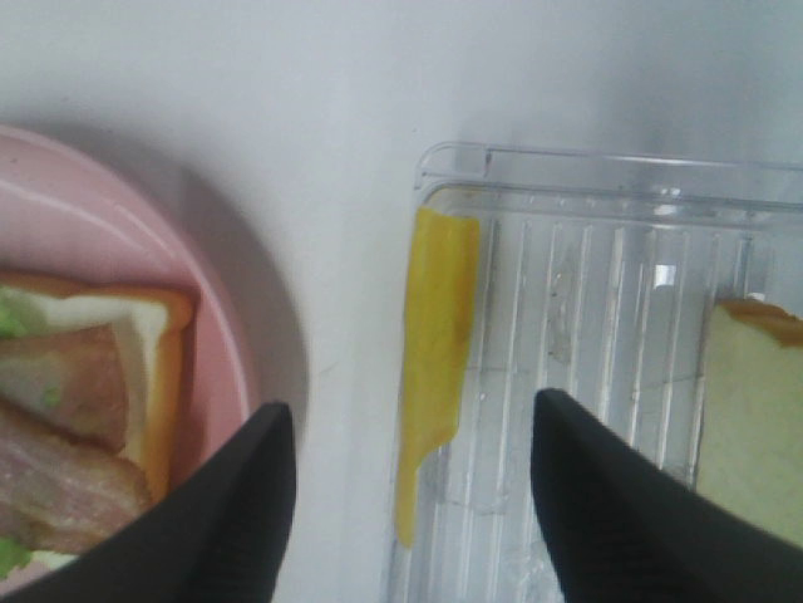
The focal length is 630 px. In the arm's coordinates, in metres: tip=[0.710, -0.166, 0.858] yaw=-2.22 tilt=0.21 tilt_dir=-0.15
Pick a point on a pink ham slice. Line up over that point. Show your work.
Pink ham slice: at (65, 377)
Going straight down, the gripper lands at: (420, 335)
Offset right in the image ≈ -0.117 m
Offset up in the image ≈ -0.018 m
Image right, in the arm's axes = (cos(yaw), sin(yaw)) = (cos(-2.22), sin(-2.22)) = (-0.605, -0.797)
Image up, in the arm's axes = (-sin(yaw), cos(yaw)) = (0.797, -0.605)
Move = offset right · image right + offset up · image up = -0.117 · (-0.605, -0.797) + (-0.018) · (0.797, -0.605) = (0.056, 0.104) m
Target = tip + move = (0.710, -0.166) + (0.056, 0.104) = (0.766, -0.062) m
Length of the move = √(0.056² + 0.104²) = 0.118 m
Already lined up (within 0.02 m)? 0.118 ≥ 0.02, so no
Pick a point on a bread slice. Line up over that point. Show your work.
Bread slice: at (750, 445)
Going straight down, the gripper lands at: (420, 335)
Offset right in the image ≈ 0.101 m
Offset up in the image ≈ -0.030 m
Image right, in the arm's axes = (cos(yaw), sin(yaw)) = (cos(-2.22), sin(-2.22)) = (-0.605, -0.797)
Image up, in the arm's axes = (-sin(yaw), cos(yaw)) = (0.797, -0.605)
Move = offset right · image right + offset up · image up = 0.101 · (-0.605, -0.797) + (-0.030) · (0.797, -0.605) = (-0.085, -0.062) m
Target = tip + move = (0.710, -0.166) + (-0.085, -0.062) = (0.625, -0.228) m
Length of the move = √((-0.085)² + (-0.062)²) = 0.105 m
Already lined up (within 0.02 m)? 0.105 ≥ 0.02, so no
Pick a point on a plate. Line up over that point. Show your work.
Plate: at (73, 222)
Going straight down, the gripper lands at: (420, 335)
Offset right in the image ≈ -0.132 m
Offset up in the image ≈ 0.029 m
Image right, in the arm's axes = (cos(yaw), sin(yaw)) = (cos(-2.22), sin(-2.22)) = (-0.605, -0.797)
Image up, in the arm's axes = (-sin(yaw), cos(yaw)) = (0.797, -0.605)
Move = offset right · image right + offset up · image up = -0.132 · (-0.605, -0.797) + 0.029 · (0.797, -0.605) = (0.103, 0.088) m
Target = tip + move = (0.710, -0.166) + (0.103, 0.088) = (0.813, -0.078) m
Length of the move = √(0.103² + 0.088²) = 0.135 m
Already lined up (within 0.02 m)? 0.135 ≥ 0.02, so no
